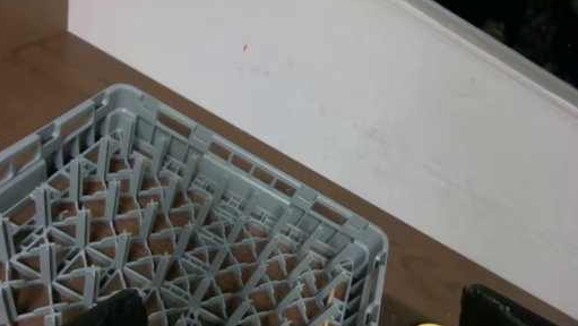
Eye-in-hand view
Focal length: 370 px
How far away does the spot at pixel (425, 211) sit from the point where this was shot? 73.7 cm
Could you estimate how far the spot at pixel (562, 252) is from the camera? 69.4 cm
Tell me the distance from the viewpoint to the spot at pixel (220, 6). 63.9 cm
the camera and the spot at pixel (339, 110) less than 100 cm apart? Yes
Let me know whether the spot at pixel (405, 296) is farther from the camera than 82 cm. No
